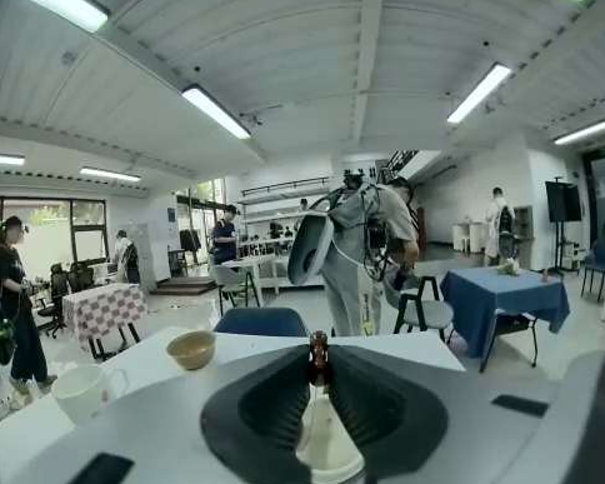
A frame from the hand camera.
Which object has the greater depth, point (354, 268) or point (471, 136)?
The farther one is point (471, 136).

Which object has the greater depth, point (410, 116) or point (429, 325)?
The farther one is point (410, 116).

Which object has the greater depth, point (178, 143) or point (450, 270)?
The farther one is point (178, 143).

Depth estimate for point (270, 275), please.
It's roughly 12.2 ft from the lens.

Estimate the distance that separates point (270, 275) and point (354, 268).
9.6 ft or so.

